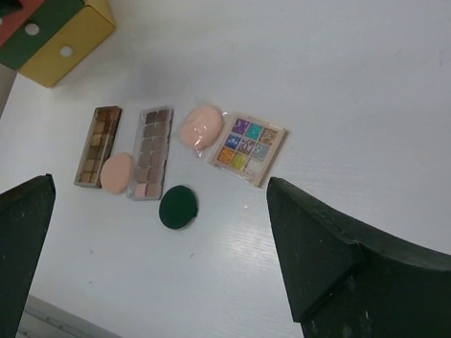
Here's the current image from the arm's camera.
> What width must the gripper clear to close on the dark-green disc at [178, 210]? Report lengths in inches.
2.1 inches
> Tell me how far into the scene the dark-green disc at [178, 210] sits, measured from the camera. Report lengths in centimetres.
44.2 centimetres
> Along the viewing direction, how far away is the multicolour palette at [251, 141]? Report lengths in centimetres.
42.1 centimetres
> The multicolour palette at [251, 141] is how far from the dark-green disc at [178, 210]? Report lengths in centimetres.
11.7 centimetres
